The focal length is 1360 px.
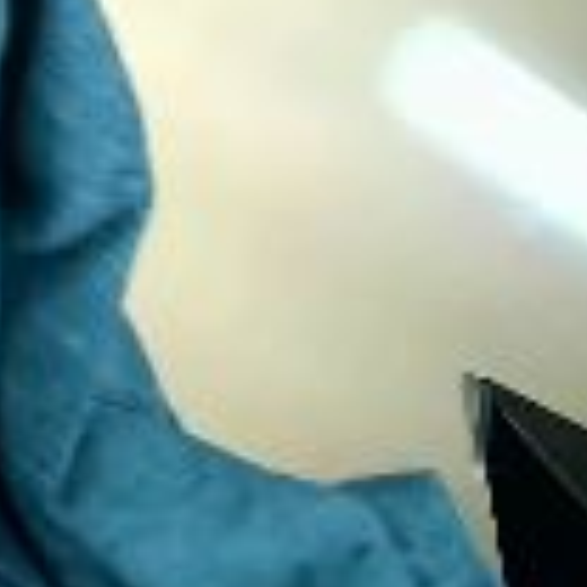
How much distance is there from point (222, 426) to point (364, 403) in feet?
0.113

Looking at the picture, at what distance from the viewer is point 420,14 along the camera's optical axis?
315mm

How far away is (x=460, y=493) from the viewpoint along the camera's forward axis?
33.2 cm

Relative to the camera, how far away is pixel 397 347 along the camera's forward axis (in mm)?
325

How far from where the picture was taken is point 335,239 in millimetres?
318

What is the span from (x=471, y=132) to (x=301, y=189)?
0.140ft

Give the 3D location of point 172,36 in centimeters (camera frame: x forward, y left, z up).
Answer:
(30.2, 2.7, 5.8)

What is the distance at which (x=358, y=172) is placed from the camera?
1.040ft

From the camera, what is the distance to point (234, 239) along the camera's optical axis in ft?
1.025

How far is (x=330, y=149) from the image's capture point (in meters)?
0.315

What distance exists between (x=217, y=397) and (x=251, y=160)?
0.182 feet

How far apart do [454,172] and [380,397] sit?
56 millimetres

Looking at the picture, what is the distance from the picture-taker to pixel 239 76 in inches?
12.10

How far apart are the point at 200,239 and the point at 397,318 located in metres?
0.051

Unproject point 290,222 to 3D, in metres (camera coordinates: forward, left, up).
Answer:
(0.315, 0.001, 0.016)

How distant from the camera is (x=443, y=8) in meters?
0.316

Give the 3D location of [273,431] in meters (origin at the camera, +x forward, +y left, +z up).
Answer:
(0.320, 0.005, -0.032)

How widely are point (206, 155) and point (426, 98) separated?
0.054 m
